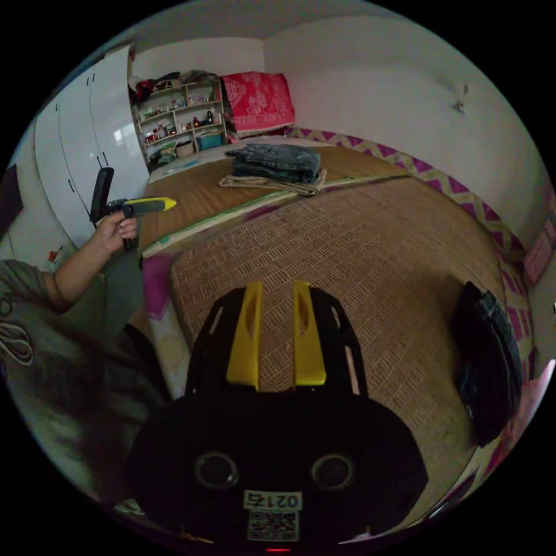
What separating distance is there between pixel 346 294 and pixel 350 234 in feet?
0.704

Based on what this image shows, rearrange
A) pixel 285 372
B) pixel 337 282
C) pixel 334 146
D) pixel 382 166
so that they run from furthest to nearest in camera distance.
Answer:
1. pixel 334 146
2. pixel 382 166
3. pixel 337 282
4. pixel 285 372

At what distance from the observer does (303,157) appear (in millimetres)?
545

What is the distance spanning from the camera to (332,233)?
1.408 ft

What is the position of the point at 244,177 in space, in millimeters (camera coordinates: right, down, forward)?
(-149, -443, 606)

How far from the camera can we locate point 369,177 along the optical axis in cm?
78.1

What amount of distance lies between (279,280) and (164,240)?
379 mm

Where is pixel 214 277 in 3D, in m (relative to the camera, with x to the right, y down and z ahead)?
(-0.139, -0.010, 0.333)

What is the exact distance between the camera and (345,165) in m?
0.894

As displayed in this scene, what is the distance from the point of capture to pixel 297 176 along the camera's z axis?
549 millimetres

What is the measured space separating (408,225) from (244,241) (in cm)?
60.1

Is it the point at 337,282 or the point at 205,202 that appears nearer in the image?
the point at 337,282

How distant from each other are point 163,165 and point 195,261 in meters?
2.119

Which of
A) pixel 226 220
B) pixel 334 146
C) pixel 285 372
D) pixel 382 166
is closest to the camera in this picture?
pixel 285 372

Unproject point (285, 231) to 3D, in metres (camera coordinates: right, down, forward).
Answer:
(0.017, -0.133, 0.422)

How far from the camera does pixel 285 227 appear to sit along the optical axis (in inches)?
17.11

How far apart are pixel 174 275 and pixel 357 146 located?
2134mm

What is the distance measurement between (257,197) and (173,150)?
2283mm

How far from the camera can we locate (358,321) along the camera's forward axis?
277 millimetres

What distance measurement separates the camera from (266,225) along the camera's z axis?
0.440 m

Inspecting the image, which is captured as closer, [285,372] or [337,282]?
[285,372]

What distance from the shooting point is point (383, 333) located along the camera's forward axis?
10.39 inches

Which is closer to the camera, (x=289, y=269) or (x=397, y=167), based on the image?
(x=289, y=269)
